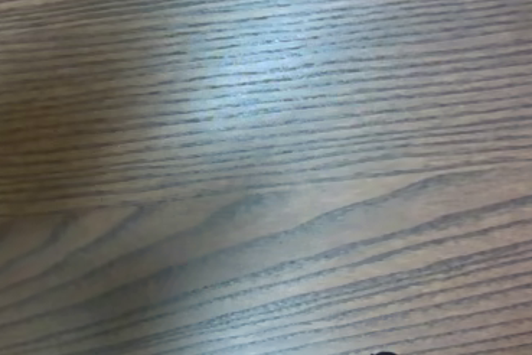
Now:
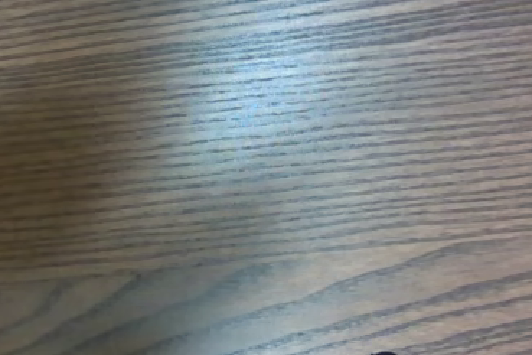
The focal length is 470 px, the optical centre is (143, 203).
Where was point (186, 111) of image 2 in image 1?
[186, 49]
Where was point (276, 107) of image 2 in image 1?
[270, 45]
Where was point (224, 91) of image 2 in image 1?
[221, 30]
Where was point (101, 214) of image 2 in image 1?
[106, 148]
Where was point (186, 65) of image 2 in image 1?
[186, 5]
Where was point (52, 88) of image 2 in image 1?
[60, 28]
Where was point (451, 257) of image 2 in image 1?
[434, 188]
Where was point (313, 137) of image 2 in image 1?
[305, 74]
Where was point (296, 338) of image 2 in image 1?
[288, 266]
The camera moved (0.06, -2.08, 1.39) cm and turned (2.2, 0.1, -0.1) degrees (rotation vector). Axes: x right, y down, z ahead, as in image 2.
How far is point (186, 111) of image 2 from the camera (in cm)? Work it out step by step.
In image 1: (186, 49)
Lens distortion: small
Without the rotation = (186, 49) rotated by (-2.2, -0.1, 0.1) degrees = (185, 69)
Disparity in y = 69 - 111 = -42 px
Pixels from centre = 69 - 203 = -134 px
Depth = (focal length * move down - pixels from centre * move ahead) / disparity = (470 * (-2.08) - (-134) * 1.39) / (-42) = (-977.6 - (-186.26)) / (-42) = -791.34 / (-42) = 18.8 cm
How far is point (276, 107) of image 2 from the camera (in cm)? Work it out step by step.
In image 1: (270, 45)
Lens distortion: small
Without the rotation = (270, 45) rotated by (-2.2, -0.1, 0.1) degrees = (268, 65)
Disparity in y = 65 - 107 = -42 px
Pixels from centre = 65 - 203 = -138 px
Depth = (focal length * move down - pixels from centre * move ahead) / disparity = (470 * (-2.08) - (-138) * 1.39) / (-42) = (-977.6 - (-191.82)) / (-42) = -785.78 / (-42) = 18.7 cm
